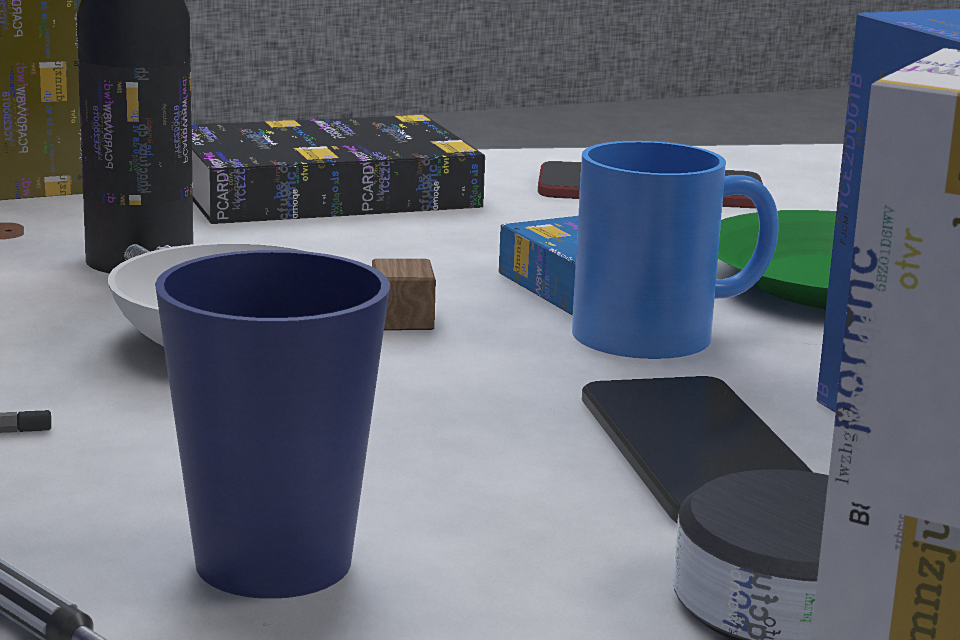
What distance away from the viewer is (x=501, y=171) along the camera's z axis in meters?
1.222

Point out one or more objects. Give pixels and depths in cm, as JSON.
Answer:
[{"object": "book", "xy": [332, 168], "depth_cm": 108.6}, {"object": "block", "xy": [409, 293], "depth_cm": 89.0}]

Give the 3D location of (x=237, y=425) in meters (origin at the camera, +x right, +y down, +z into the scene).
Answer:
(-0.081, 0.035, 0.592)

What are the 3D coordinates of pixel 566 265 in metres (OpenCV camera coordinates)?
(0.045, -0.029, 0.927)

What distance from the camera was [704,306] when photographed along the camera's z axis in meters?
0.876

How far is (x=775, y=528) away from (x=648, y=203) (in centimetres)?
27.0

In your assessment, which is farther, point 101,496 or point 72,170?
point 72,170

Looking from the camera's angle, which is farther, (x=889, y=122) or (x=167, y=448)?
(x=167, y=448)

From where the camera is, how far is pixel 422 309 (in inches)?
35.19

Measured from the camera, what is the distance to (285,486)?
1.976 feet

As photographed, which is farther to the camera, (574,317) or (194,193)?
(194,193)

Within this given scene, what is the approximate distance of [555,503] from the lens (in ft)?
2.314

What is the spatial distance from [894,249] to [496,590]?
0.239 metres

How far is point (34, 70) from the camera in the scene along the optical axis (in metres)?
1.087

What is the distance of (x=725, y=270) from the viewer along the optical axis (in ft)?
3.339

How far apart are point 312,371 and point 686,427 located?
23.2 cm

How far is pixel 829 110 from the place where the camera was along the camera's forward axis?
4.781m

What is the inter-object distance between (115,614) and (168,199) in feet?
1.297
